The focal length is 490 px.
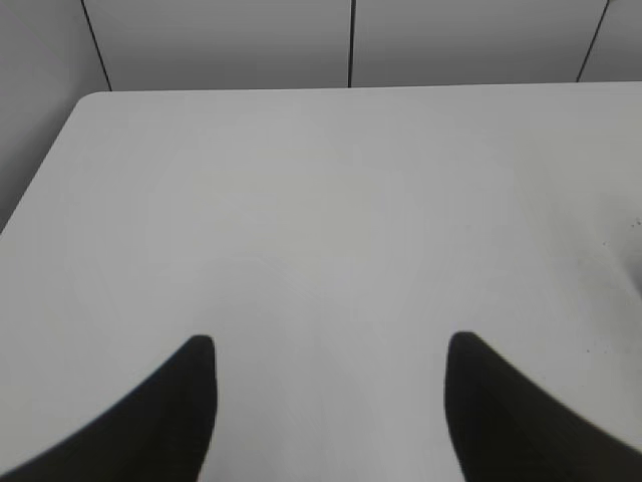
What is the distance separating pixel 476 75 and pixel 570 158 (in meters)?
0.249

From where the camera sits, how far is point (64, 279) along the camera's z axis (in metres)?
0.470

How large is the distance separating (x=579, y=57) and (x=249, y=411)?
0.719 m

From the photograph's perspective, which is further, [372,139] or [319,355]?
[372,139]

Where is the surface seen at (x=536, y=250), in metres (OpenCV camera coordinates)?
(0.212, 0.026, 0.490)

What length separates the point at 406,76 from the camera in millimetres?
782

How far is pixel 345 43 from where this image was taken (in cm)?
73.9

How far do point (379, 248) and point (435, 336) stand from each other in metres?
0.109

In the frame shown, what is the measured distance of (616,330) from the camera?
0.423 meters

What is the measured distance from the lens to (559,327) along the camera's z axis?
42.5 centimetres

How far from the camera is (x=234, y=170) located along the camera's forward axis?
584 mm

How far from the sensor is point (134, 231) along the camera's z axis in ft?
1.683

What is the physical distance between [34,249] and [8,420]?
0.593 ft

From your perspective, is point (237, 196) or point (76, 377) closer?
point (76, 377)

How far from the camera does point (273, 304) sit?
44.6 centimetres

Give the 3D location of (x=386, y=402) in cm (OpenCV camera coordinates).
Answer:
(5.0, 13.6, 37.9)

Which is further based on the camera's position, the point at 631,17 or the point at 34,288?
the point at 631,17

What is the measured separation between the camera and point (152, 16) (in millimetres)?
697

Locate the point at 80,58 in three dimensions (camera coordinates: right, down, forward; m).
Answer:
(-0.336, -0.232, 0.697)

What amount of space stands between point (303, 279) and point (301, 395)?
0.114m

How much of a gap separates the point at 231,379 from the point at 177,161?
302 millimetres
